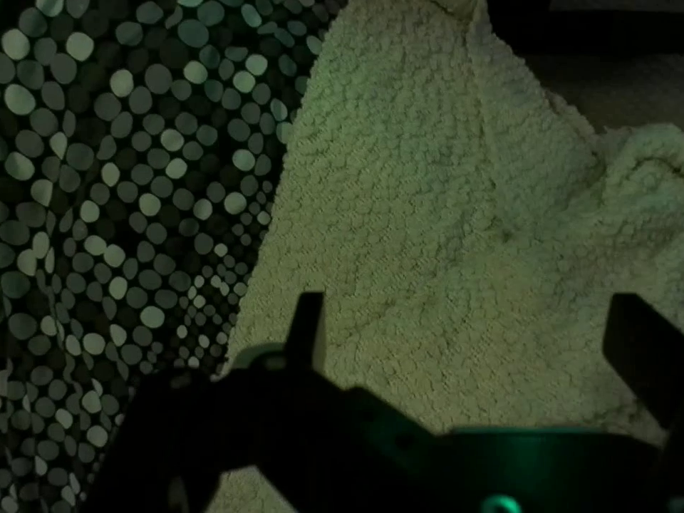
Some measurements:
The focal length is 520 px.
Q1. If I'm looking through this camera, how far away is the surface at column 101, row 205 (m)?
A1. approximately 0.544 metres

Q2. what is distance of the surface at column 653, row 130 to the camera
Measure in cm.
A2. approximately 46.4 centimetres

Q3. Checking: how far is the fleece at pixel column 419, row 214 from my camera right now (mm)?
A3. approximately 481 millimetres

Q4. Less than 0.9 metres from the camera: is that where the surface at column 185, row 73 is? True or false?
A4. true

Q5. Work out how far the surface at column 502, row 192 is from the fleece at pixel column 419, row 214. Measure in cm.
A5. approximately 8.4 centimetres

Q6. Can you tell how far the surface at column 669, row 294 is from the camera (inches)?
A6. approximately 16.3 inches

